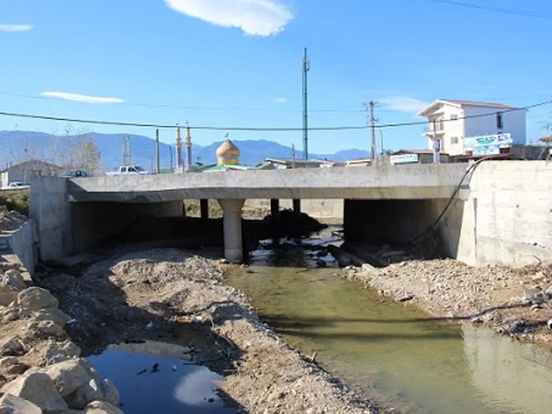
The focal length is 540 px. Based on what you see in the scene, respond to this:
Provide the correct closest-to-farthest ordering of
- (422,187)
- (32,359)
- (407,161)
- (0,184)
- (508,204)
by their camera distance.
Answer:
1. (32,359)
2. (508,204)
3. (422,187)
4. (407,161)
5. (0,184)

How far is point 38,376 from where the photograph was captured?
5.72 meters

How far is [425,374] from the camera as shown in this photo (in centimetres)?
1097

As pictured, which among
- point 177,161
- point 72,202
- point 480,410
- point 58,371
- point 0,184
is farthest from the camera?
point 0,184

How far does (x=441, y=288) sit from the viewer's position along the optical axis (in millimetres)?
17081

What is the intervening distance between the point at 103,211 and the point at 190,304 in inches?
650

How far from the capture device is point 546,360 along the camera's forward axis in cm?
1137

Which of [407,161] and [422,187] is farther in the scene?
[407,161]

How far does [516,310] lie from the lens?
14132 mm

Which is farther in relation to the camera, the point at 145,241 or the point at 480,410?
the point at 145,241

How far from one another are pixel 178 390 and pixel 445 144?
177 ft

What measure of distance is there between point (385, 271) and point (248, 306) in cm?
673

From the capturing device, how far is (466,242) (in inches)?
777

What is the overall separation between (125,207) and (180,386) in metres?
24.5

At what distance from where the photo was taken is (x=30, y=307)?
34.1 ft

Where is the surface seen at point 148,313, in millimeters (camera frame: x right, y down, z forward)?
(-3463, 2897, 14576)

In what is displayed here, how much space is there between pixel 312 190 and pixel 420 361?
37.1 feet

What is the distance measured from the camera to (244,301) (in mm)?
17270

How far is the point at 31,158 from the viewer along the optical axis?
6763 cm

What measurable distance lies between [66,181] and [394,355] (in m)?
19.5

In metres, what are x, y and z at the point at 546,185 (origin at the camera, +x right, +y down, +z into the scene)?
(7.89, -0.64, 15.80)

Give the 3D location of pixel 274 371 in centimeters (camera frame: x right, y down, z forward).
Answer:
(-3, 318, 1040)

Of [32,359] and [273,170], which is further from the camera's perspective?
[273,170]
